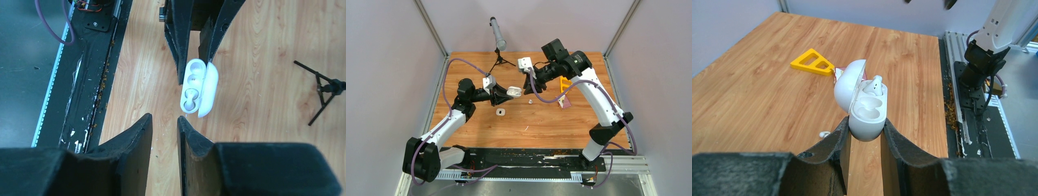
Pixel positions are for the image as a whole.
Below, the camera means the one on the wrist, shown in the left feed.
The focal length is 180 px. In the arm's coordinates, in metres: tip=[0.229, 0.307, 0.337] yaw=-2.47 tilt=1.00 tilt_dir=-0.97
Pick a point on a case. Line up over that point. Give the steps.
Case: pixel (195, 83)
Going straight down, the gripper lands at: (157, 118)
Offset right in the image ≈ 0.040 m
Offset up in the image ≈ 0.040 m
Image right, in the arm's axes = (cos(yaw), sin(yaw)) = (cos(-2.47), sin(-2.47)) = (-0.783, -0.622)
Image up, in the arm's axes = (-sin(yaw), cos(yaw)) = (0.622, -0.783)
Move = offset right × image right + offset up × image up = 0.040 × (-0.783, -0.622) + 0.040 × (0.622, -0.783) = (-0.006, -0.056) m
Goal = tip + move = (0.229, 0.307) + (-0.006, -0.056) = (0.223, 0.251) m
Distance to move = √((-0.006)² + (-0.056)²) = 0.056 m
Already lined up (within 0.02 m)? 0.056 ≥ 0.02, so no
